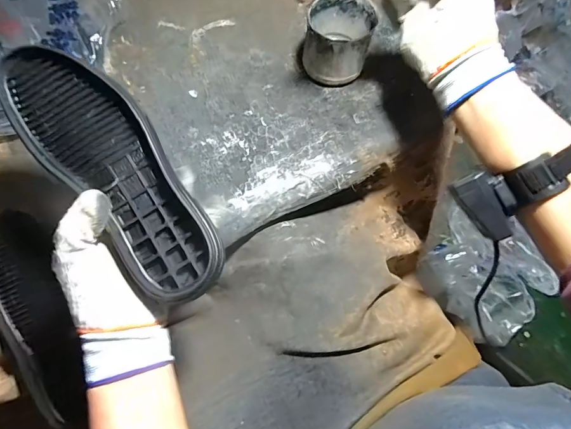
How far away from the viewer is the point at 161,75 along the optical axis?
53.9 cm

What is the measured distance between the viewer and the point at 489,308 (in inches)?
35.68

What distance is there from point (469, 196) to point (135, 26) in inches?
21.96

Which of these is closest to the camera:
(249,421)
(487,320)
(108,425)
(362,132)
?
(108,425)

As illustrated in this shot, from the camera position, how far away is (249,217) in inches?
18.58

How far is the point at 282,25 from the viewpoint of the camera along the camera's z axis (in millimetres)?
571

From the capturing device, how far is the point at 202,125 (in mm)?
511

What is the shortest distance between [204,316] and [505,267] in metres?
0.75

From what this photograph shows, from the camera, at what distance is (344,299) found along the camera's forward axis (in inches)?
18.52

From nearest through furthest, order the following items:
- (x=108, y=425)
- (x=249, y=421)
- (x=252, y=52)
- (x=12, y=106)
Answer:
(x=108, y=425) → (x=12, y=106) → (x=249, y=421) → (x=252, y=52)

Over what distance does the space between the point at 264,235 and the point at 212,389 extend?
0.21 metres

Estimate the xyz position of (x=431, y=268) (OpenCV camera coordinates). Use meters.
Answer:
(0.353, 0.131, 0.875)

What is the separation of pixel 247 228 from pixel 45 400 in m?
0.30

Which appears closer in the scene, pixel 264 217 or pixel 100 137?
pixel 100 137

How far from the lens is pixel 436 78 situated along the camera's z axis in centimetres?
36.1

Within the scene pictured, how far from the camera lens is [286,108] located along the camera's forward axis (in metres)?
0.52

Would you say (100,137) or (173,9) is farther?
(173,9)

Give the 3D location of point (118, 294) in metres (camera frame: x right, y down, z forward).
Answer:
(-0.142, 0.068, 0.306)

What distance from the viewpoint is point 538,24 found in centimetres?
105.5

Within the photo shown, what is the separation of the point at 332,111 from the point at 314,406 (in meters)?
0.40

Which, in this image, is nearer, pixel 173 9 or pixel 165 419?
pixel 165 419

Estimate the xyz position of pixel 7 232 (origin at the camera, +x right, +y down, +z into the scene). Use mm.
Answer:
(-333, 21, 424)

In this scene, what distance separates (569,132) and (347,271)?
0.27m
